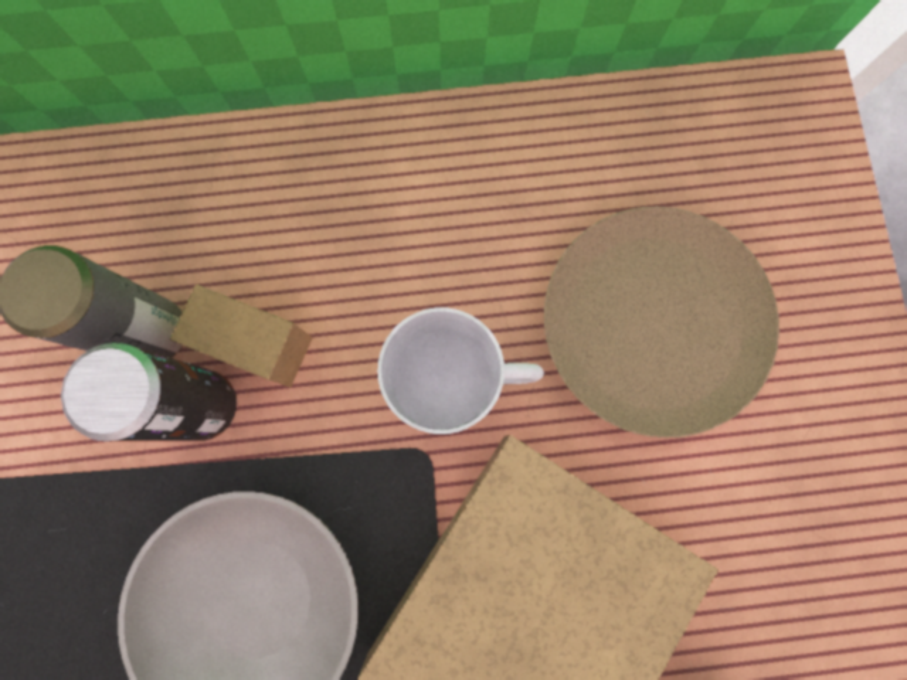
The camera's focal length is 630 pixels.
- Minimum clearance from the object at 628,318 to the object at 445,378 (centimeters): 1.9
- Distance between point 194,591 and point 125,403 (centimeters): 17.5
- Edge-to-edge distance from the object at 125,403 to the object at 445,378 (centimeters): 11.2
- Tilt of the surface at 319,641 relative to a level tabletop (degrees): 33
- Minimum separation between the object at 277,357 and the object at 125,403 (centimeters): 1.0
